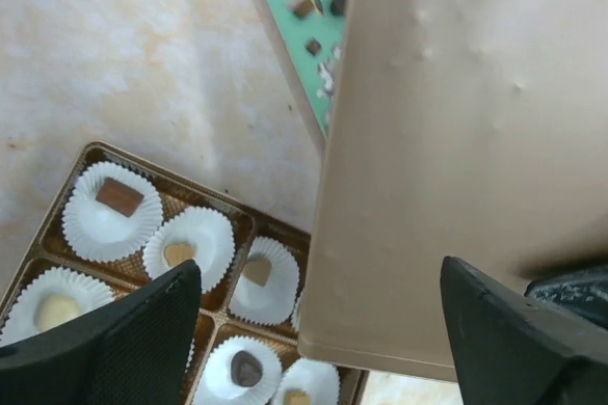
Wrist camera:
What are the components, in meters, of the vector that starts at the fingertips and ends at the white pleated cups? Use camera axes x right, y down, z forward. (-0.184, -0.016, 0.244)
